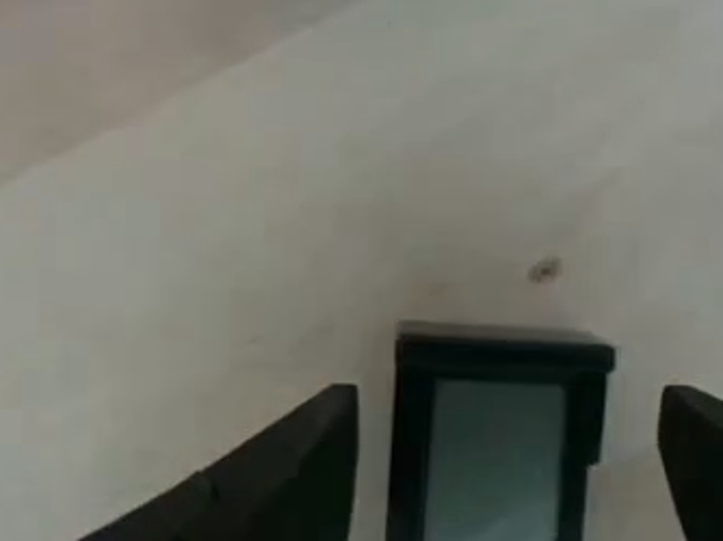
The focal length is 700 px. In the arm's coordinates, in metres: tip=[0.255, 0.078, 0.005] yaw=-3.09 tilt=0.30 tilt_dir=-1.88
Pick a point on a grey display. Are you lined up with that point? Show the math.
Grey display: pixel (492, 507)
Going straight down, the gripper lands at: (507, 409)
Offset right in the picture ≈ -0.004 m
Offset up in the picture ≈ -0.014 m
Picture right, in the arm's axes = (cos(yaw), sin(yaw)) = (cos(-3.09), sin(-3.09)) = (-0.999, -0.052)
Picture up, in the arm's axes = (-sin(yaw), cos(yaw)) = (0.052, -0.999)
Move = offset right × picture right + offset up × picture up = -0.004 × (-0.999, -0.052) + (-0.014) × (0.052, -0.999) = (0.003, 0.014) m
New position = tip + move = (0.255, 0.078) + (0.003, 0.014) = (0.258, 0.092) m
Length of the move = √(0.003² + 0.014²) = 0.014 m
Lined up (within 0.02 m)? 0.014 < 0.02, so yes
